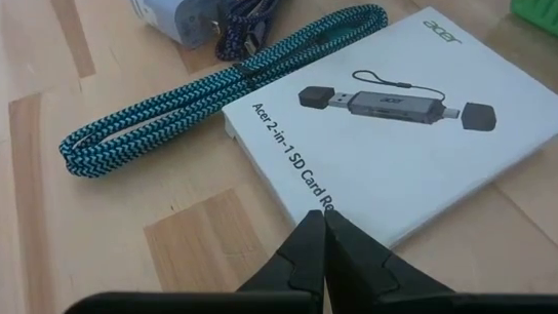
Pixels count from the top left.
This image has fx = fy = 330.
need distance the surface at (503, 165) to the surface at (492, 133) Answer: 1.5 cm.
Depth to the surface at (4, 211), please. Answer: 13.2 cm.
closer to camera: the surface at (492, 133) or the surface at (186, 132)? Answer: The surface at (492, 133).
